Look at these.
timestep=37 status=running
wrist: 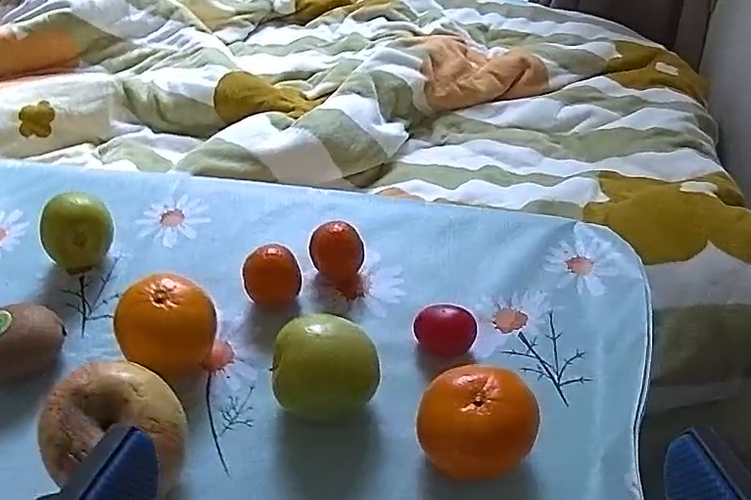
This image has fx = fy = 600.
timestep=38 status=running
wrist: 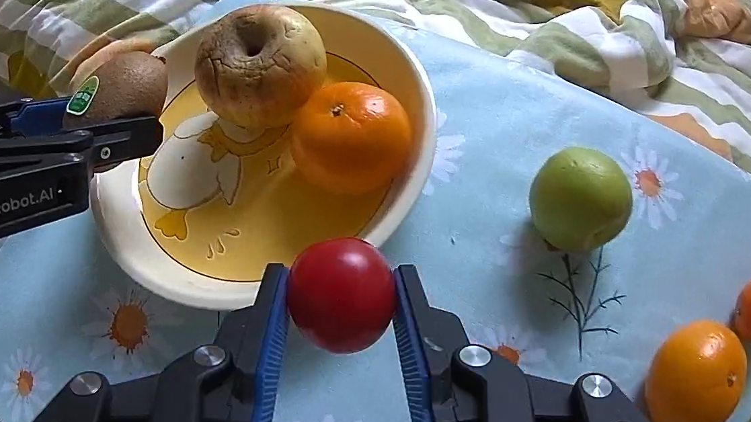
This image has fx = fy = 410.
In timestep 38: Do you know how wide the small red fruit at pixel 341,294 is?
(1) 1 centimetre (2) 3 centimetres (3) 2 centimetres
2
